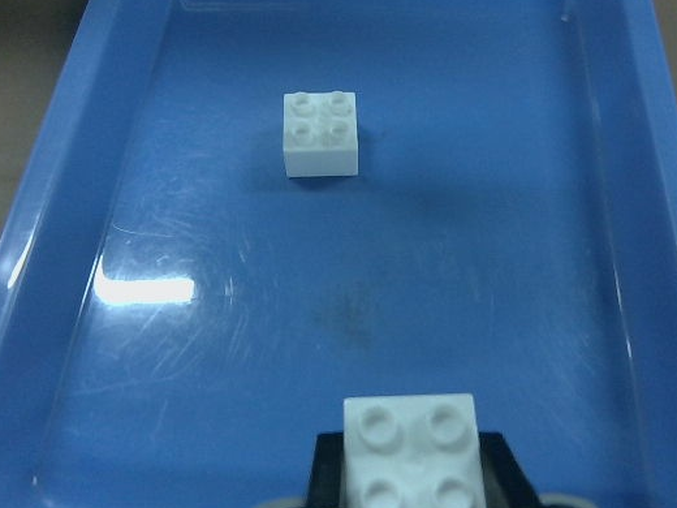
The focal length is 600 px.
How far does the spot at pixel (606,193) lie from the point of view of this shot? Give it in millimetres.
266 millimetres
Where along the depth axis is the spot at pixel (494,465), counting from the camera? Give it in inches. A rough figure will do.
5 inches
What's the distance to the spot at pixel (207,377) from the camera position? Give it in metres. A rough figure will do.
0.23 metres
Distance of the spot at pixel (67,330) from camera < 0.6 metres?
Yep
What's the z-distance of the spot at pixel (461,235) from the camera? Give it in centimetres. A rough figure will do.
26 centimetres
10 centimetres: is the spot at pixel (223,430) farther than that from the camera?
Yep
